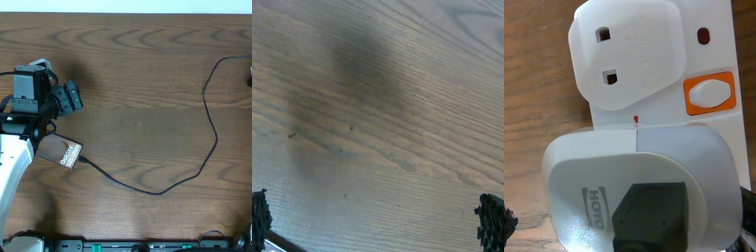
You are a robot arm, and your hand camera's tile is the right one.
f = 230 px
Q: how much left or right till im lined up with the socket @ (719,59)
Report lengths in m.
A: Right 0.048 meters.
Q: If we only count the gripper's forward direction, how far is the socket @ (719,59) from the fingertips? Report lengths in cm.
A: Roughly 2.4 centimeters.
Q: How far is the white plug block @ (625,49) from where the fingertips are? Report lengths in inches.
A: Roughly 2.7 inches.
